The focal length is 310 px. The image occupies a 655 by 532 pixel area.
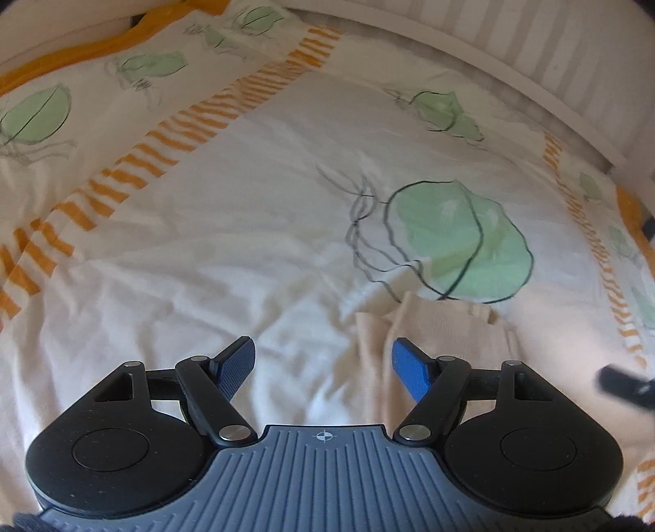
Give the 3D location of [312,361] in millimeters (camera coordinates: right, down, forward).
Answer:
(-9, 67, 224)

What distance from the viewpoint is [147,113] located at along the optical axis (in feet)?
1.248

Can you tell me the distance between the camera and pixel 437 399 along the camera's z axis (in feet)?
0.242

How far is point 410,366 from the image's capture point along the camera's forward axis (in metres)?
0.115

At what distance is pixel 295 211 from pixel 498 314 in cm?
26.0

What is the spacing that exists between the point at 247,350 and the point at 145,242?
0.197 m

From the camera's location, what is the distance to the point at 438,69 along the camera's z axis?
0.743 m

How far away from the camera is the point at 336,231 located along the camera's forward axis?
33.0 centimetres

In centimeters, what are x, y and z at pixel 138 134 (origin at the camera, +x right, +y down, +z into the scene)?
(-27.5, -20.6, 35.8)

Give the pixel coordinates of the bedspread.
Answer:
(229, 228)

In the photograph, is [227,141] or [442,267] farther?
[227,141]

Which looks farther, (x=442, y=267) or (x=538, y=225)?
(x=538, y=225)

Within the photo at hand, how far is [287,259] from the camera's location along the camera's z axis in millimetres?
286

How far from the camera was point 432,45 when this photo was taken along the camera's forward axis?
75.6 cm

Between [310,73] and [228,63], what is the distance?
0.722ft

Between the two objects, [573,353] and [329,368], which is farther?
[573,353]

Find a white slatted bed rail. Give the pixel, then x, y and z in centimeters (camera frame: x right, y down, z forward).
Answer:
(532, 53), at (75.5, -79.8, 68.7)

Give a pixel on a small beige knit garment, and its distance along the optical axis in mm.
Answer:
(442, 339), 264 mm

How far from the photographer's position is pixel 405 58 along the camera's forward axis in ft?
2.404

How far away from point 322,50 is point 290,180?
62.9 centimetres
